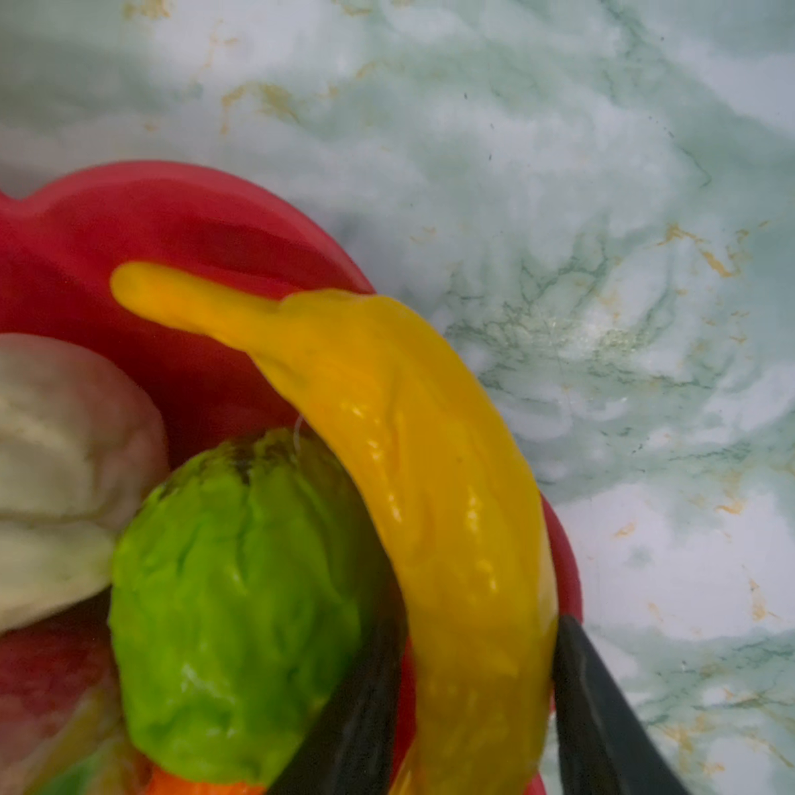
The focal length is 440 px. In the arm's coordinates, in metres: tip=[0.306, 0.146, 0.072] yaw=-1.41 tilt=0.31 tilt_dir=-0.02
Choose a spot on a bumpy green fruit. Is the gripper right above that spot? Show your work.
Bumpy green fruit: pixel (253, 575)
Going straight down, the gripper lands at: (453, 516)
Error right in the picture ≈ -0.039 m
Error up in the picture ≈ 0.021 m, after correcting for the viewing angle (in raw pixels, the point is below the landing spot)
Picture right, in the arm's axes = (cos(yaw), sin(yaw)) = (cos(-1.41), sin(-1.41)) = (0.160, -0.987)
Picture up, in the arm's axes = (-sin(yaw), cos(yaw)) = (0.987, 0.160)
Move = error right × picture right + error up × picture up = -0.039 × (0.160, -0.987) + 0.021 × (0.987, 0.160) = (0.014, 0.042) m
Goal = tip + move = (0.306, 0.146) + (0.014, 0.042) = (0.320, 0.188) m
Distance to move = √(0.014² + 0.042²) = 0.044 m
Lined up (within 0.02 m)? 0.044 ≥ 0.02, so no
